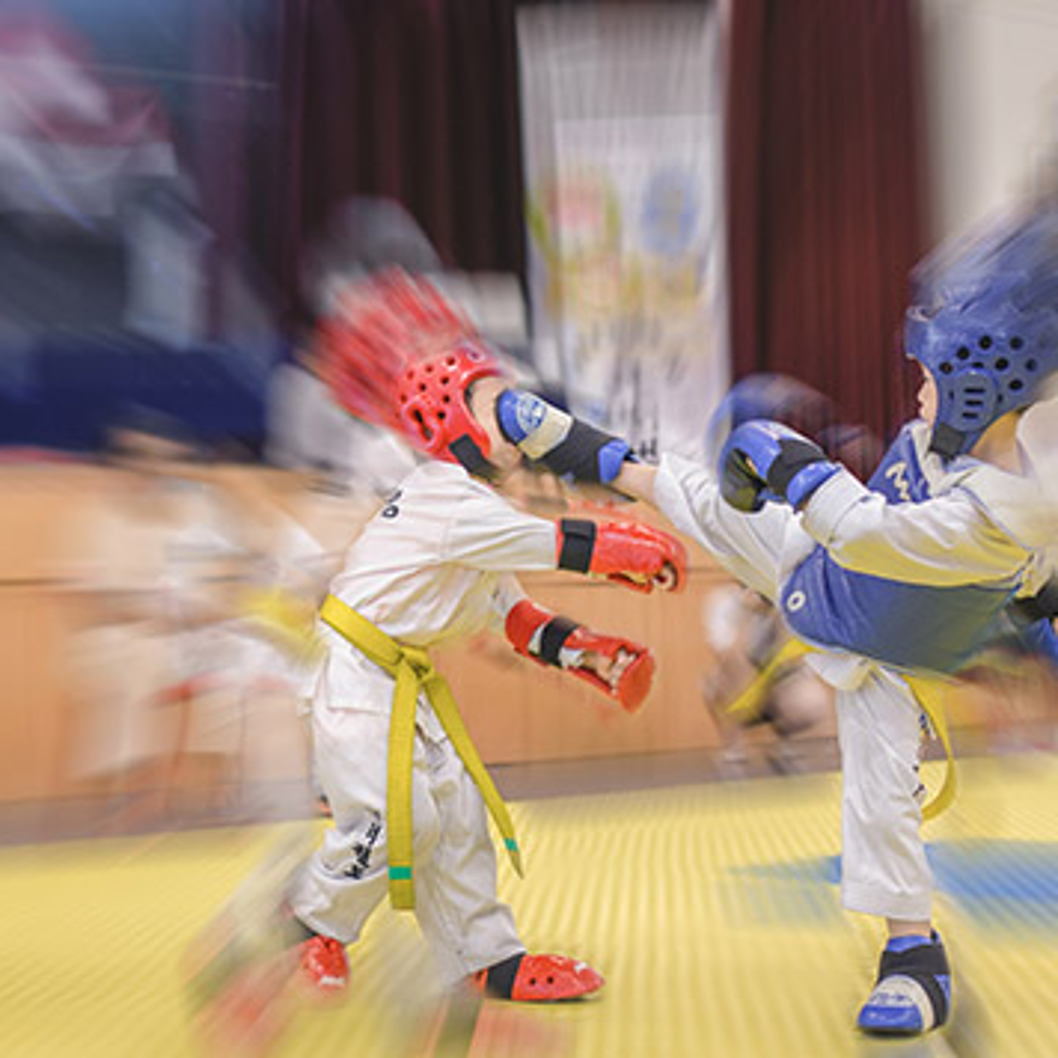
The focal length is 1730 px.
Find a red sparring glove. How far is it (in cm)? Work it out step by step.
Pixel: (592, 646)
Edges: (509, 616), (649, 685)
Size in pixels = √((649 - 509)² + (685 - 616)²) = 156 px
True size ≈ 24.6 cm
Distance = focal length · true size / size in pixels = 1730 · 24.6 / 156 = 272.8 cm
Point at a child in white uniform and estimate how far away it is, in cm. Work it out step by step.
Pixel: (887, 554)
Edges: (863, 1023), (940, 263)
Size in pixels = √((940 - 863)² + (1023 - 263)²) = 764 px
True size ≈ 107.4 cm
Distance = focal length · true size / size in pixels = 1730 · 107.4 / 764 = 243.2 cm
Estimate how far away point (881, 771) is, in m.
2.529
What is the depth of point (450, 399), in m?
2.582
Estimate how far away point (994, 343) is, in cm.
233.7
